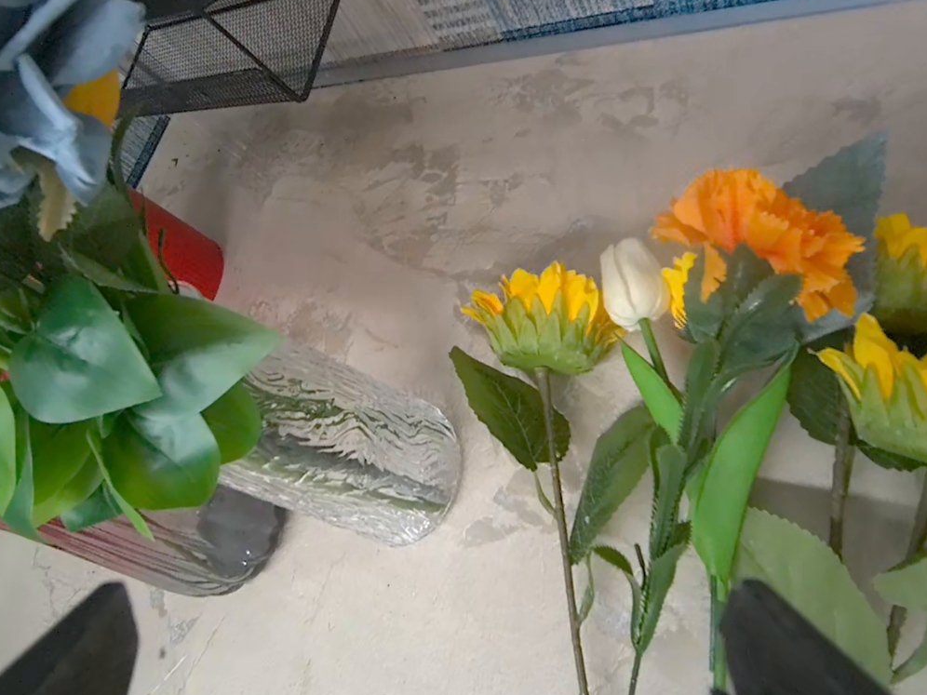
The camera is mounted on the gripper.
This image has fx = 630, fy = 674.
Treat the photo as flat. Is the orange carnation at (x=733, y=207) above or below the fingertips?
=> The orange carnation at (x=733, y=207) appears above the fingertips in the photo.
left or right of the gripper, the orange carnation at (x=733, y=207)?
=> From what I can see, right.
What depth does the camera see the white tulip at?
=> Depth: 32 cm.
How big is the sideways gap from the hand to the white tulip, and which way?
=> Approximately 10 cm right.
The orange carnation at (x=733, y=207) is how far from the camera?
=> I'd say 25 cm.
